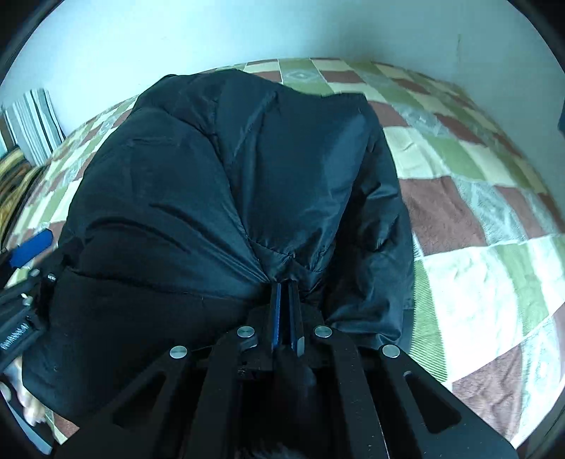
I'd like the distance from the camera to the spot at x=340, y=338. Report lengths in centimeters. 7.0 centimeters
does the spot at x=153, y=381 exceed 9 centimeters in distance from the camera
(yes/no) No
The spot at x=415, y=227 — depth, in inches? 6.9 inches
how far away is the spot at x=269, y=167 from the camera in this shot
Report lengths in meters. 0.120 meters
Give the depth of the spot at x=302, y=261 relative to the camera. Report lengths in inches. 4.7 inches
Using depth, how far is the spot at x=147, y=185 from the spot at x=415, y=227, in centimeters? 21.3 centimeters
